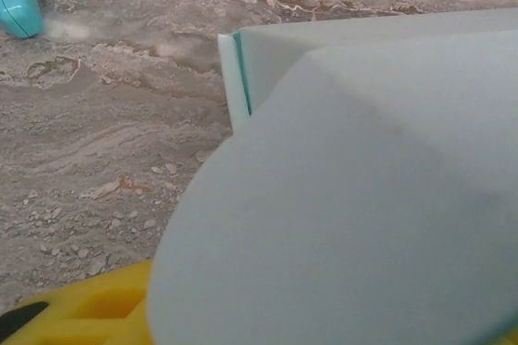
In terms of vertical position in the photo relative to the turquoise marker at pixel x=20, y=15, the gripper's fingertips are further down.
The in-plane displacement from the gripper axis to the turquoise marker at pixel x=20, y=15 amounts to 12 centimeters left and 5 centimeters up.
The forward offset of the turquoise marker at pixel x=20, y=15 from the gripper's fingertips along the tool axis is 9 centimeters.
